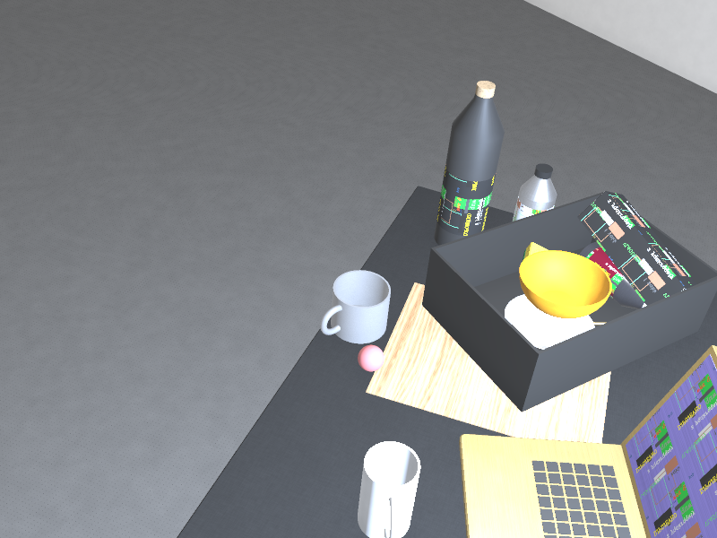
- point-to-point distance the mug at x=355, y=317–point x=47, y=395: 4.5 ft
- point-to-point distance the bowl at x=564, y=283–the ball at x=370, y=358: 1.1 ft
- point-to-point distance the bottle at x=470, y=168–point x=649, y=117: 9.2 ft
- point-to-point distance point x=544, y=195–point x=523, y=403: 1.3 ft
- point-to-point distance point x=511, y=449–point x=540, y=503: 0.3 ft
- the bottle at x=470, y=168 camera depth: 4.4 ft
